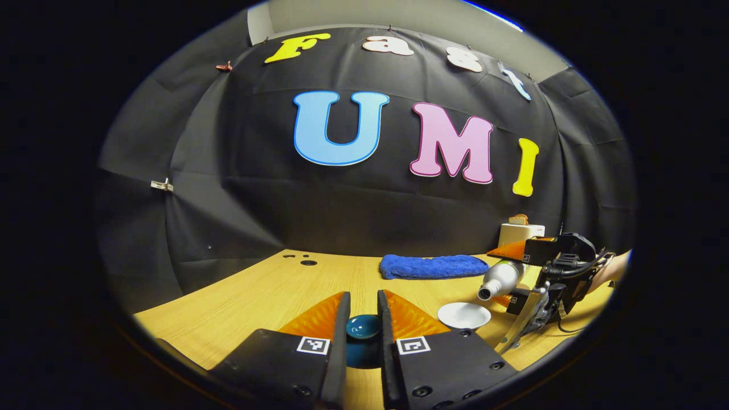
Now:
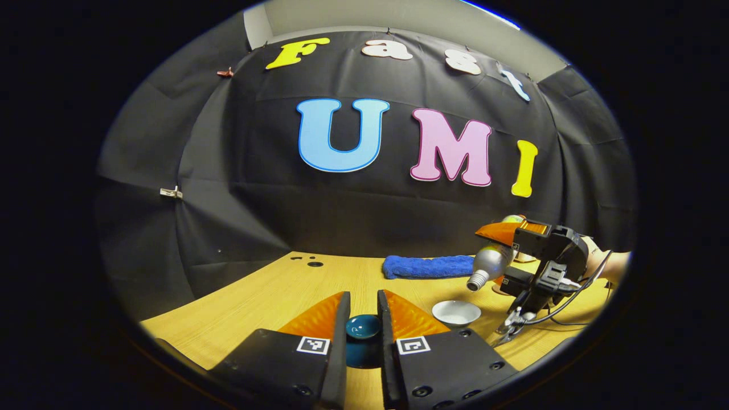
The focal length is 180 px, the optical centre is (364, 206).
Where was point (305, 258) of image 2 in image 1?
[298, 256]
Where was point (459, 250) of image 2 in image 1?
[459, 249]
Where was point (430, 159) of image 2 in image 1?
[430, 154]
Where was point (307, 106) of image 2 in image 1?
[304, 98]
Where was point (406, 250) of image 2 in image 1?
[404, 249]
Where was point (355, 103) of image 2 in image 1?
[354, 96]
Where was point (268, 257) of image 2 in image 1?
[260, 255]
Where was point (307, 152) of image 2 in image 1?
[303, 145]
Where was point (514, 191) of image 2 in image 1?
[515, 190]
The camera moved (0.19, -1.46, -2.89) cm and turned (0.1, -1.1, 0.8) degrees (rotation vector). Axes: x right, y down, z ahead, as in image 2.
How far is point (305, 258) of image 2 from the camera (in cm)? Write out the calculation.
Match in image 1: (298, 256)
Lens distortion: too large to triangulate
Depth by eye ≈ 60.3 cm
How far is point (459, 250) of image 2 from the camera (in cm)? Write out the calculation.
Match in image 1: (459, 249)
Lens distortion: too large to triangulate
Depth by eye ≈ 65.3 cm
